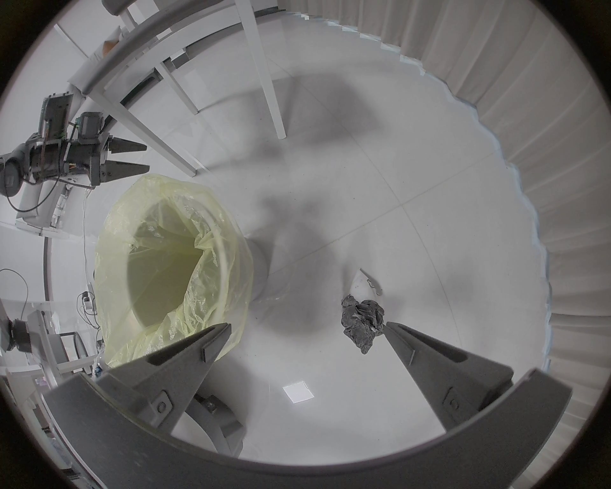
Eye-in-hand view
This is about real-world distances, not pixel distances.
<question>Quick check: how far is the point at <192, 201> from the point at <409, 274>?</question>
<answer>Approximately 0.49 meters</answer>
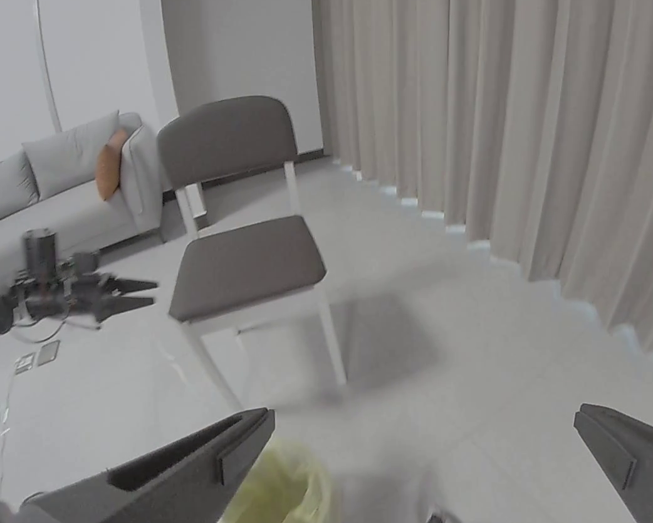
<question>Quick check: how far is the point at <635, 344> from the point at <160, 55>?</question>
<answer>Approximately 2.58 meters</answer>
